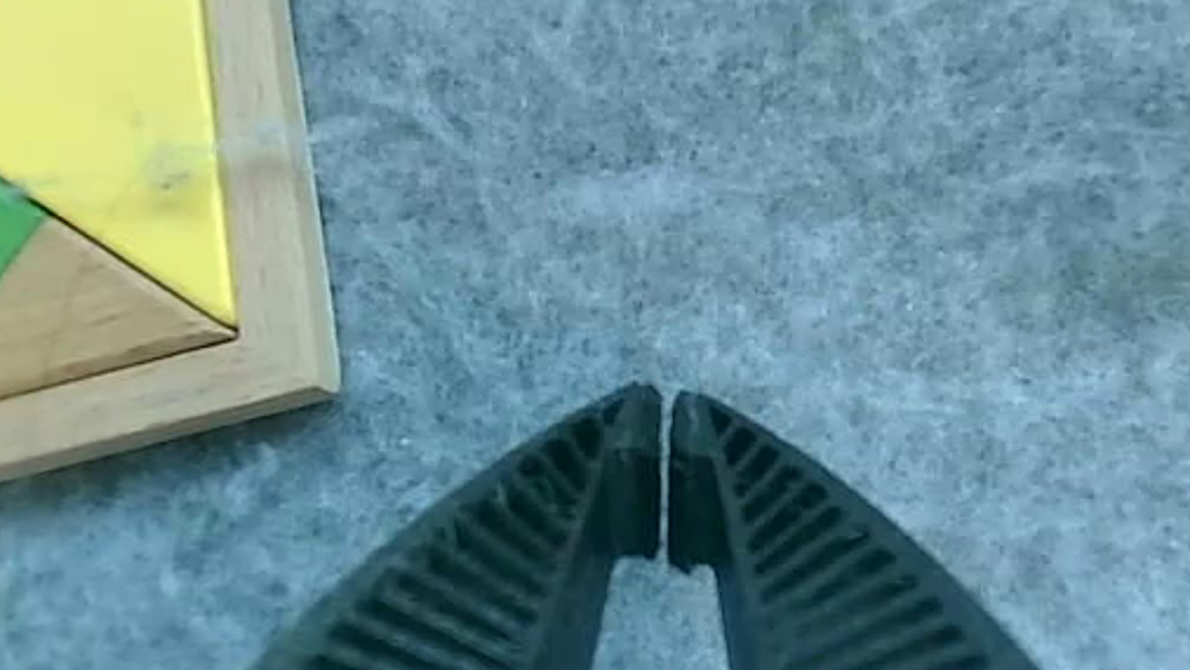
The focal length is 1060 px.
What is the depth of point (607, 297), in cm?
15.2
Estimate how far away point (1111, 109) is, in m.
0.154
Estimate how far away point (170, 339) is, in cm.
14.6
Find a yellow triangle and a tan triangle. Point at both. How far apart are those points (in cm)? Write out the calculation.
Yellow triangle: at (78, 85), depth ≈ 15.7 cm
Tan triangle: at (69, 316), depth ≈ 14.7 cm
Difference across the image ≈ 3.3 cm
Depth difference = 15.7 - 14.7 = 1.0 cm
Distance = √(difference across the image² + depth difference²) = √(3.3² + 1.0²) = 3.4 cm
